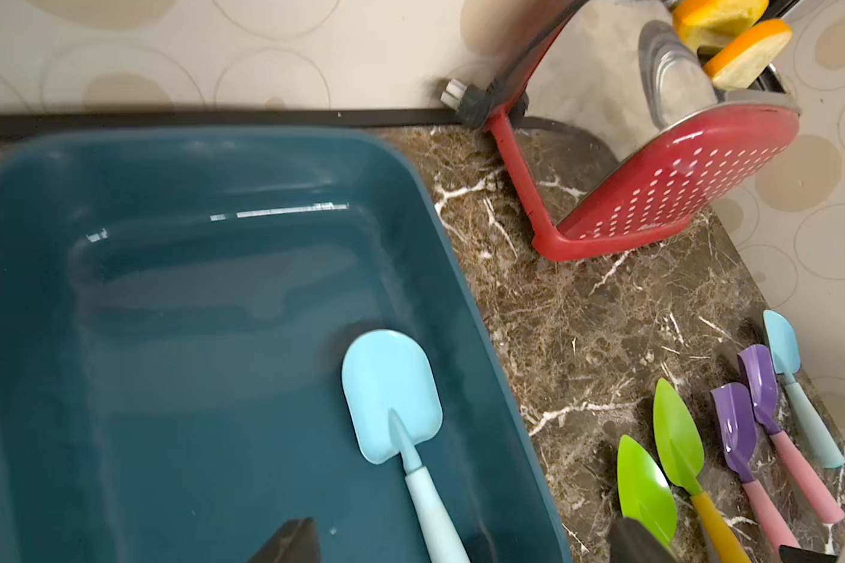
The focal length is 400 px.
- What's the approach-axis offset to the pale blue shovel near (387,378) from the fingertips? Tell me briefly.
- Something like 0.186 m.
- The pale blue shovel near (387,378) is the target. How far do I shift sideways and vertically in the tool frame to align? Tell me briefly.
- Shift 0.055 m to the left and 0.092 m down.
